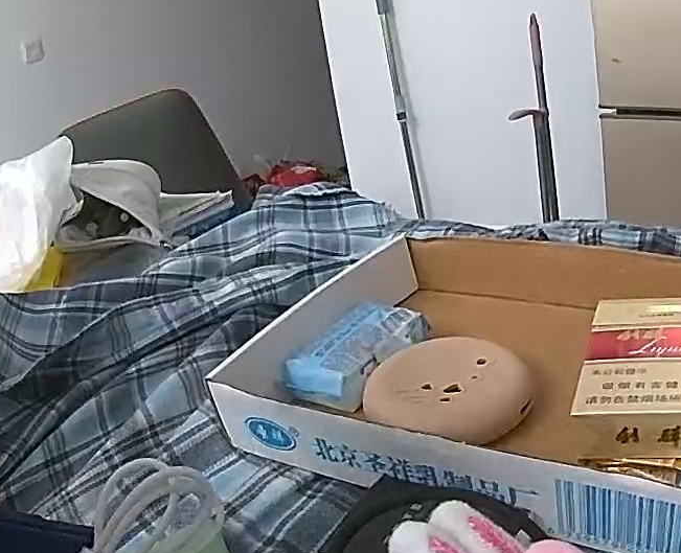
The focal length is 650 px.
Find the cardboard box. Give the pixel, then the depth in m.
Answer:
[425, 468], 0.229 m

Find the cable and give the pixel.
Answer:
(152, 501)

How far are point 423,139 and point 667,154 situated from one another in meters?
0.924

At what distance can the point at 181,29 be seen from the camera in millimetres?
2942

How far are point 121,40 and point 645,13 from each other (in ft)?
7.859

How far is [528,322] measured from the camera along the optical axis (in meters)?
0.360

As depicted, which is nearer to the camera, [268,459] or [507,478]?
[507,478]

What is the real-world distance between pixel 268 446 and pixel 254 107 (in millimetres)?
3243

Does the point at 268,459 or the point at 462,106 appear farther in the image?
the point at 462,106

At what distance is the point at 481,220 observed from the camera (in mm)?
1872

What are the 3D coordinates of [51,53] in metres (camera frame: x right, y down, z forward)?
(-1.267, -0.996, 2.441)

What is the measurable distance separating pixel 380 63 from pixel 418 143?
0.275 meters

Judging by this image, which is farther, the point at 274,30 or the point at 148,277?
the point at 274,30

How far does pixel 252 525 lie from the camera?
0.261m

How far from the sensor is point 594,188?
5.363ft

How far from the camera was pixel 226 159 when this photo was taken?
128.9cm

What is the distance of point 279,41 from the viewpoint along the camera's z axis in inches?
133.40

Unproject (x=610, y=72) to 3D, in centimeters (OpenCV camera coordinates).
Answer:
(44.5, -38.5, 104.1)

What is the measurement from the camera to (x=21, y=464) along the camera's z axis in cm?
34.7
